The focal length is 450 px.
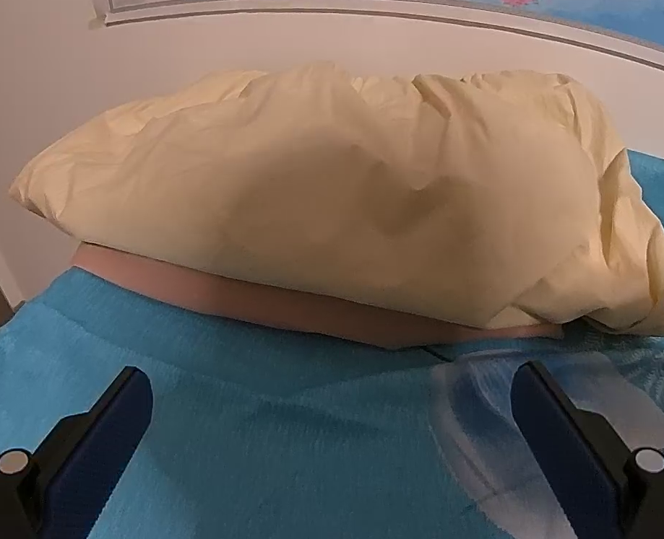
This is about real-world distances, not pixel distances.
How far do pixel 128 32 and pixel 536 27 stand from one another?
0.477 meters

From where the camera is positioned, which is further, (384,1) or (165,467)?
(384,1)

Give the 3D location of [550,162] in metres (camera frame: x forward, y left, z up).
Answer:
(0.229, -0.127, 0.060)

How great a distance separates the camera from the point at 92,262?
0.282 meters

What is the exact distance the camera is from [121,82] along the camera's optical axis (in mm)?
515

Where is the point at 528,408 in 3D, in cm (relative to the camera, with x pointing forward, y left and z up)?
(9.4, -4.6, -3.3)

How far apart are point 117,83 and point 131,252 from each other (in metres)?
0.390

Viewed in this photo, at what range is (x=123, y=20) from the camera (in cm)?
45.2

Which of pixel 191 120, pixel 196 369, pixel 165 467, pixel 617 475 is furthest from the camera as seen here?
pixel 191 120

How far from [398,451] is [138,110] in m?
0.400

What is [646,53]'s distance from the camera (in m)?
0.310

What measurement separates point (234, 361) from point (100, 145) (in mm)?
266

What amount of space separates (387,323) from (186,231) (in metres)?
0.123

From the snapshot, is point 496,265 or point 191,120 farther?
point 191,120

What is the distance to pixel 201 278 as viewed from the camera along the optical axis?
0.829 ft

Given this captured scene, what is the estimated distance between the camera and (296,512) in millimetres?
165

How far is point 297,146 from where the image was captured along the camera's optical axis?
24.5 centimetres

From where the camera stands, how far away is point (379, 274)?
0.697 feet

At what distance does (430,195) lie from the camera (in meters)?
0.215

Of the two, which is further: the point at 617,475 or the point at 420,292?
the point at 420,292

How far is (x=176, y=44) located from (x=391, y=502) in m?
0.517

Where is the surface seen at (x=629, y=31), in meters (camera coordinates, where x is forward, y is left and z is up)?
(0.304, -0.286, 0.220)

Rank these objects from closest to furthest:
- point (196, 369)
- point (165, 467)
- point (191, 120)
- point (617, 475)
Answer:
point (617, 475)
point (165, 467)
point (196, 369)
point (191, 120)
